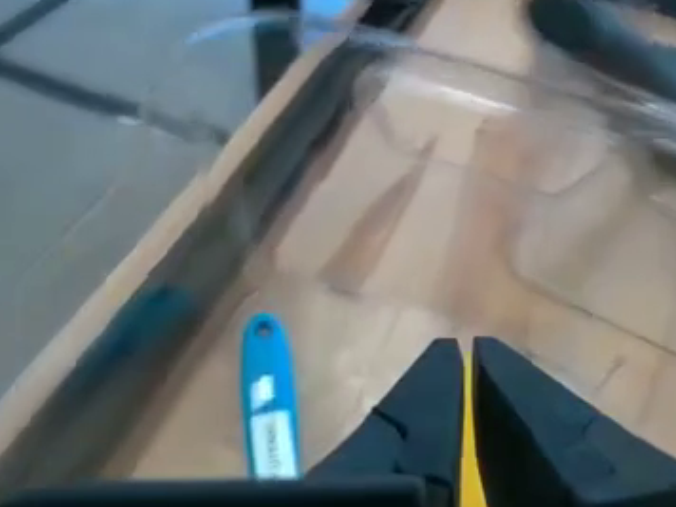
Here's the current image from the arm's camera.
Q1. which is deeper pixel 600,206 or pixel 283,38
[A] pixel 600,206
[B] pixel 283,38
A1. B

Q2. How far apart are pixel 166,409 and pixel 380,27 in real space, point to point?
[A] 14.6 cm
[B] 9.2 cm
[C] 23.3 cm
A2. C

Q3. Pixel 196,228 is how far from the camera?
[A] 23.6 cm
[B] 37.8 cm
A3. A

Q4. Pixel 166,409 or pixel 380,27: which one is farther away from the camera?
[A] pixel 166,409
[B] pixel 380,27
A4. B

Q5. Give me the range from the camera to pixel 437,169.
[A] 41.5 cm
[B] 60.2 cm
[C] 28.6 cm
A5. C

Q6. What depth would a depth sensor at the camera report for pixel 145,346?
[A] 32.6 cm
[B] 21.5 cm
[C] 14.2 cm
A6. B

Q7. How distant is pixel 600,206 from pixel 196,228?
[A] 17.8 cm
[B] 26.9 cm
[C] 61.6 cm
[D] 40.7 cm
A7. A

